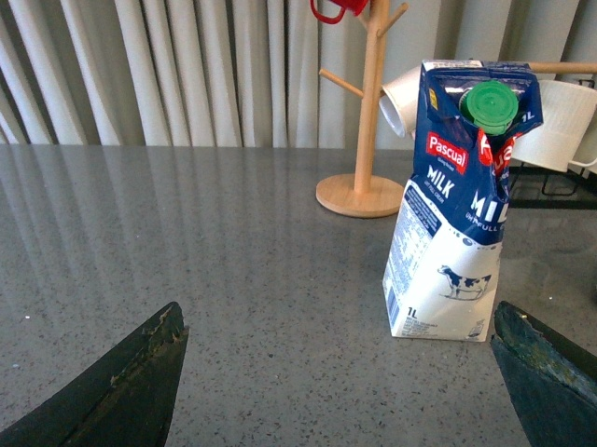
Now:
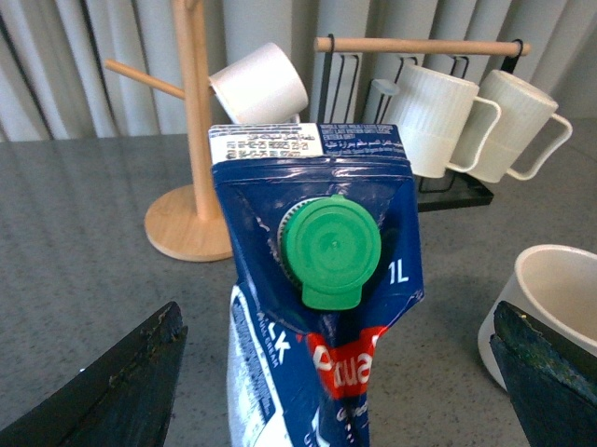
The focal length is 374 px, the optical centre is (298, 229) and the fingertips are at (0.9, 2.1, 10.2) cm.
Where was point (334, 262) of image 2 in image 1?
[491, 110]
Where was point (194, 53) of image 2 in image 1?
[376, 66]
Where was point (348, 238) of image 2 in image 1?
[499, 101]
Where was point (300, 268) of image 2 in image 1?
[473, 111]
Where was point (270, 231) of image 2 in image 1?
[455, 100]
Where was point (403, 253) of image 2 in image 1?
[531, 108]
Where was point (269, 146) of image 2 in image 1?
[454, 65]
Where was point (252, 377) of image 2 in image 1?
[422, 220]
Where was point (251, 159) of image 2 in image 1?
[446, 68]
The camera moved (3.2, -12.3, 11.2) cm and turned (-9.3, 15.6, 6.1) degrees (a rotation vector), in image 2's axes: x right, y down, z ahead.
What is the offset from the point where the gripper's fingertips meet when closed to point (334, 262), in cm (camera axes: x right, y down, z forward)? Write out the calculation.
In image 1: (491, 110)
Lens distortion: small
Without the rotation = (491, 110) rotated by (9.3, -15.6, -6.1) degrees = (368, 39)
Parallax in y = 39 − 262 = -223 px
Pixels from centre = 39 − 229 = -190 px
Depth = (focal length × move down − pixels from centre × move ahead) ÷ parallax = (374 × (-12.3) − (-190) × 11.2) ÷ (-223) = (-4600.2 − (-2128)) ÷ (-223) = -2472.2 ÷ (-223) = 11.1 cm
Right of the camera = (x − centre x) × depth ÷ focal length = (334 − 298) × 11.1 ÷ 374 = 1.1 cm
Down from the camera = (y − centre y) × depth ÷ focal length = (262 − 229) × 11.1 ÷ 374 = 1.0 cm
From the fingertips = (right, down, depth) − fingertips = (1.1, 1.0, 11.1) − (0.9, 2.1, 10.2) = (0.2, -1.1, 0.9) cm
Between the fingers? maybe
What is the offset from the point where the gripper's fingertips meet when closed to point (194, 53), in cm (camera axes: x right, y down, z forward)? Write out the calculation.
In image 1: (376, 66)
Lens distortion: small
Without the rotation = (376, 66) rotated by (9.3, -15.6, -6.1) degrees = (253, -12)
Parallax in y = -12 − 53 = -65 px
Pixels from centre = -12 − 229 = -241 px
Depth = (focal length × move down − pixels from centre × move ahead) ÷ parallax = (374 × (-12.3) − (-241) × 11.2) ÷ (-65) = (-4600.2 − (-2699.2)) ÷ (-65) = -1901 ÷ (-65) = 29.2 cm
Right of the camera ≈ -8.2 cm
Down from the camera ≈ -13.9 cm
From the fingertips = (right, down, depth) − fingertips = (-8.2, -13.9, 29.2) − (0.9, 2.1, 10.2) = (-9.1, -16.0, 19.0) cm
Between the fingers? no
